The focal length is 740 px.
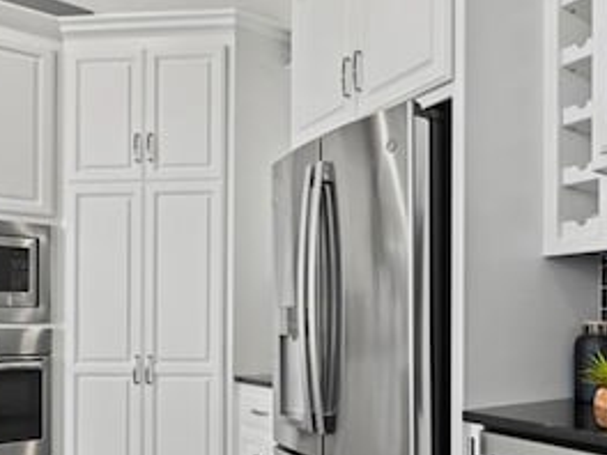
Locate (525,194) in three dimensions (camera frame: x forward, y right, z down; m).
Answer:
(2.18, 0.67, -0.10)

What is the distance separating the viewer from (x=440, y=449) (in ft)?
6.59

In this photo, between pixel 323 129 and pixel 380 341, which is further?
pixel 323 129

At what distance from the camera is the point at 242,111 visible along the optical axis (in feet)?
12.8

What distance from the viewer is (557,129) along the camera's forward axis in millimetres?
2207

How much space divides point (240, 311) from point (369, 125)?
174 centimetres

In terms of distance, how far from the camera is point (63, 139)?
4017 mm

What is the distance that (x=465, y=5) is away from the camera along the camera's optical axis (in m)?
2.13

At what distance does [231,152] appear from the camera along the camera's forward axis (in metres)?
3.83

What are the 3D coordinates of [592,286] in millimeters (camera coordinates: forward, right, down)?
(2289, 937, 185)

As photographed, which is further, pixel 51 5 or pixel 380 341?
pixel 51 5

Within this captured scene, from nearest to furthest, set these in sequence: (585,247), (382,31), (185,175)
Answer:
(585,247) → (382,31) → (185,175)

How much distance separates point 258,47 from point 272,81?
0.18m

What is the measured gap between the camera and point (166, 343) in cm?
376

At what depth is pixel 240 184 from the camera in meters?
3.83

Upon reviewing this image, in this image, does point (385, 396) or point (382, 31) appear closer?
point (385, 396)

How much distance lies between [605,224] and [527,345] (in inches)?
16.7

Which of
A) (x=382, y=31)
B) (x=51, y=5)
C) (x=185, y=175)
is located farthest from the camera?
(x=51, y=5)

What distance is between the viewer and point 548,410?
193 cm

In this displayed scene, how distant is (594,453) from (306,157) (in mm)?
1433

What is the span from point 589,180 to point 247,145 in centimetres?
209

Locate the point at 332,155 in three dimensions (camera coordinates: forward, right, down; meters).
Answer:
(2.43, 0.10, -0.22)

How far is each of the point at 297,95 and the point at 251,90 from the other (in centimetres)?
95
